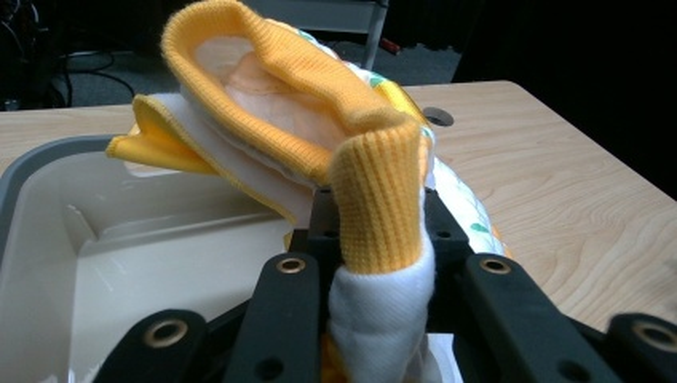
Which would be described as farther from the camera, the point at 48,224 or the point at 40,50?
the point at 40,50

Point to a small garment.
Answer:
(320, 136)

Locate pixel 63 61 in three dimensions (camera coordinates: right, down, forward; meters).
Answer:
(-1.163, -0.551, 1.449)

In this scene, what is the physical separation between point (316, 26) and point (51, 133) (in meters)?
1.53

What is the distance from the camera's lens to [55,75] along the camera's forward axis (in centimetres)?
137.7

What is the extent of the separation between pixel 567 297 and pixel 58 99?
1667 mm

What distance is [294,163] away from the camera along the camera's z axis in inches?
4.42

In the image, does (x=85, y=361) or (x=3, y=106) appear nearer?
(x=85, y=361)

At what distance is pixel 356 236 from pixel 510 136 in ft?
1.71

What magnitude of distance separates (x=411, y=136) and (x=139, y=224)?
11.11 inches

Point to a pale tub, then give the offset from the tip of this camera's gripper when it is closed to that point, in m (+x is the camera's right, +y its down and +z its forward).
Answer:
[96,240], offset (-0.199, 0.030, 0.156)

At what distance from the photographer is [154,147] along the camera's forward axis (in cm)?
15.4

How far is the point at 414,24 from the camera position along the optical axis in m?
2.23

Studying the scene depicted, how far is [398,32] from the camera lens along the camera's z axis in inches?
87.39

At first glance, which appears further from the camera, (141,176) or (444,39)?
(444,39)

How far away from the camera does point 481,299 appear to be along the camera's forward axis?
0.06 m

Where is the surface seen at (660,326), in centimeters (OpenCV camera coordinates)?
(5.3, 2.2, 5.7)

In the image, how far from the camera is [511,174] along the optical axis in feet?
1.48

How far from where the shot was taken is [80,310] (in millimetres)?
236
